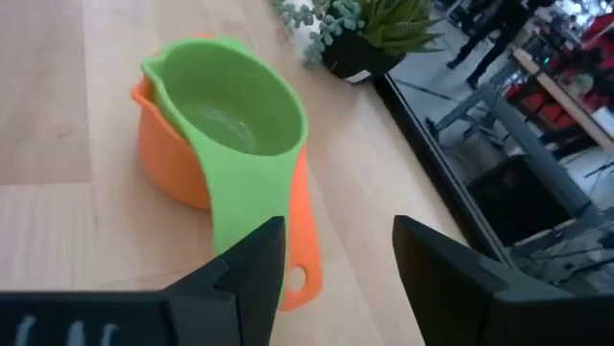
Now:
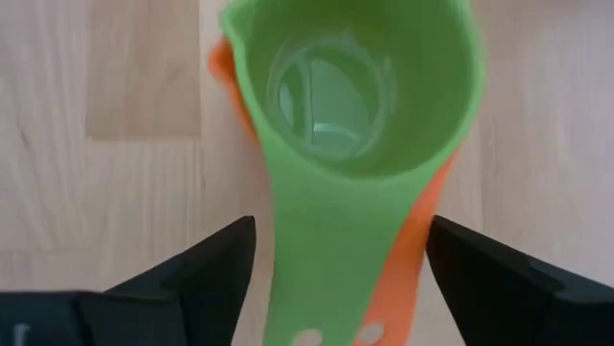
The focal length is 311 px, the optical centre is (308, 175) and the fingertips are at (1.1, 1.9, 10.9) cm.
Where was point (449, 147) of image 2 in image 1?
[298, 145]
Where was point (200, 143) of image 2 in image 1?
[91, 186]
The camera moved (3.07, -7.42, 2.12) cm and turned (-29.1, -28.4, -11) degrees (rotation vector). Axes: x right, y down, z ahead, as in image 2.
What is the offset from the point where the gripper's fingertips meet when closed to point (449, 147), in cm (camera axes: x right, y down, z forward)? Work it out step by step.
In image 1: (298, 145)
Lens distortion: small
Corrected for the turn = (298, 145) rotated by (29.1, 28.4, 11) degrees = (513, -44)
Shift in y = -44 - 147 = -191 px
Pixels from centre = -44 - 175 = -219 px
Depth = (focal length * move down - pixels from centre * move ahead) / shift = (311 * (-7.42) - (-219) * 2.12) / (-191) = (-2307.62 - (-464.28)) / (-191) = -1843.34 / (-191) = 9.7 cm
Right of the camera = (x - centre x) * depth / focal length = (449 - 308) * 9.7 / 311 = 4.4 cm
Down from the camera = (y - centre y) * depth / focal length = (147 - 175) * 9.7 / 311 = -0.9 cm
From the fingertips = (right, down, depth) - fingertips = (4.4, -0.9, 9.7) - (1.1, 1.9, 10.9) = (3.3, -2.8, -1.2) cm
Between the fingers? no
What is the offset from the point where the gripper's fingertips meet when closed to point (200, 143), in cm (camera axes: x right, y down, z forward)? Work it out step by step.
In image 1: (91, 186)
Lens distortion: small
Corrected for the turn = (91, 186) rotated by (29.1, 28.4, 11) degrees = (277, 1)
Shift in y = 1 - 143 = -142 px
Pixels from centre = 1 - 175 = -174 px
Depth = (focal length * move down - pixels from centre * move ahead) / shift = (311 * (-7.42) - (-174) * 2.12) / (-142) = (-2307.62 - (-368.88)) / (-142) = -1938.74 / (-142) = 13.7 cm
Right of the camera = (x - centre x) * depth / focal length = (200 - 308) * 13.7 / 311 = -4.8 cm
Down from the camera = (y - centre y) * depth / focal length = (143 - 175) * 13.7 / 311 = -1.4 cm
From the fingertips = (right, down, depth) - fingertips = (-4.8, -1.4, 13.7) - (1.1, 1.9, 10.9) = (-5.9, -3.3, 2.8) cm
Between the fingers? no
